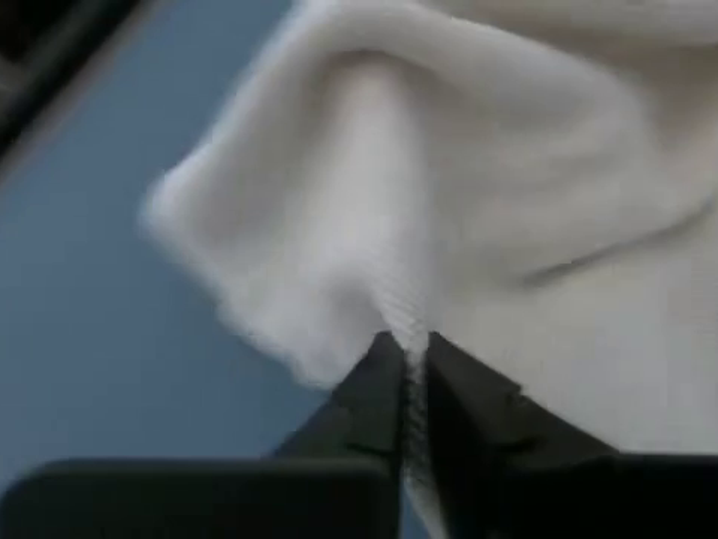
Operator: Along the viewing direction, how far away is the towel at (521, 196)?
1. 8.3 cm 2. 14.6 cm
Robot: 2.
Operator: In this image, is the spot at pixel (669, 159) over 30 cm away from the camera?
1. Yes 2. No
Robot: 2.
Operator: How far into the scene is the spot at pixel (51, 445), counting from the camera?
1. 43.5 cm 2. 20.3 cm 3. 9.5 cm
Robot: 2.
